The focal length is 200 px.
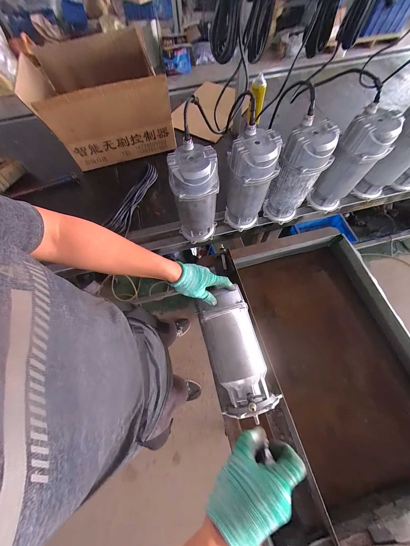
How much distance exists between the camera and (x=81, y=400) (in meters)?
0.23

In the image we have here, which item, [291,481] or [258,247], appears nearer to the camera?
[291,481]

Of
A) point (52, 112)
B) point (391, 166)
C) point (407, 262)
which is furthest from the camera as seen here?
point (407, 262)

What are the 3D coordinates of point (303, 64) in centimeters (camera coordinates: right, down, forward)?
(57.3, -120.7, 113.4)

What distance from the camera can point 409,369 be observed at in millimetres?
587

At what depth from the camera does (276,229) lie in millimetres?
816

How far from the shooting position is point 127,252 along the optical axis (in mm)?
382

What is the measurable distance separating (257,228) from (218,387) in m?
0.57

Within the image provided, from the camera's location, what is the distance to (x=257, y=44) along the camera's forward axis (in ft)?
1.87

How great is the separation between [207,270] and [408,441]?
72.7 cm

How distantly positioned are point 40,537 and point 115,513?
1.38m

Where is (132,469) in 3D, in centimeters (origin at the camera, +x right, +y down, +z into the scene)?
(-41.7, 113.5, 112.9)

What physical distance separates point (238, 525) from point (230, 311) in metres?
0.32

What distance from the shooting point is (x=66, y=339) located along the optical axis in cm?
23.6

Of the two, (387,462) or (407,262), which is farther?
(407,262)

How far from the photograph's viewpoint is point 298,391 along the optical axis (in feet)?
2.25

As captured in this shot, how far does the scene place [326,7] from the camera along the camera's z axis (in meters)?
0.53

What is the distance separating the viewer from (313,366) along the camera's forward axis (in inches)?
27.81

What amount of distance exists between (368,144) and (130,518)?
73.14 inches

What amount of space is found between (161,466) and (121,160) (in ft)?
5.47

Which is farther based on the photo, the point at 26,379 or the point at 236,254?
the point at 236,254

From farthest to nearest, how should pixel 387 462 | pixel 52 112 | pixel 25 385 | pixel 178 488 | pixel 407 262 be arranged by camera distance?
pixel 407 262, pixel 178 488, pixel 52 112, pixel 387 462, pixel 25 385

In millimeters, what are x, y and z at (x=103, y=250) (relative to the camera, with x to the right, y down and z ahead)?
(-190, -42, 368)
